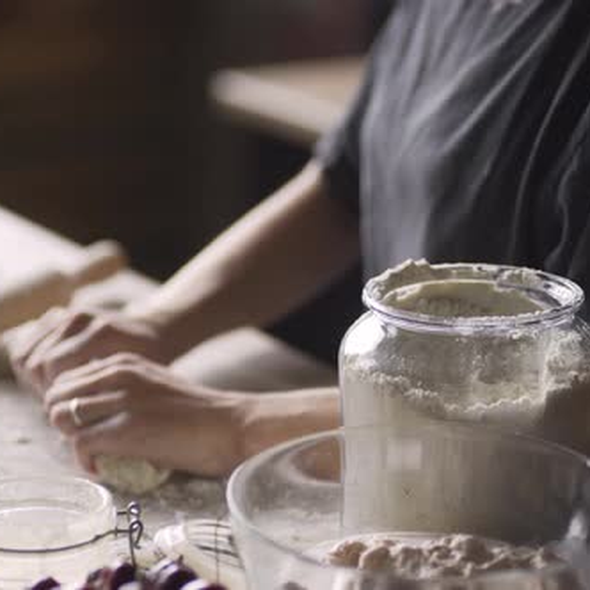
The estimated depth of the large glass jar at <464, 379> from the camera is 117.0 centimeters.
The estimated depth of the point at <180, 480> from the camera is 139.1 centimeters.
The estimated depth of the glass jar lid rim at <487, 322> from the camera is 115.0 centimeters.
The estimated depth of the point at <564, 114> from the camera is 135.7 centimeters.
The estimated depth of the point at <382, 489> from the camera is 116.3 centimeters.
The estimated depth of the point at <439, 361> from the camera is 117.3 centimeters.
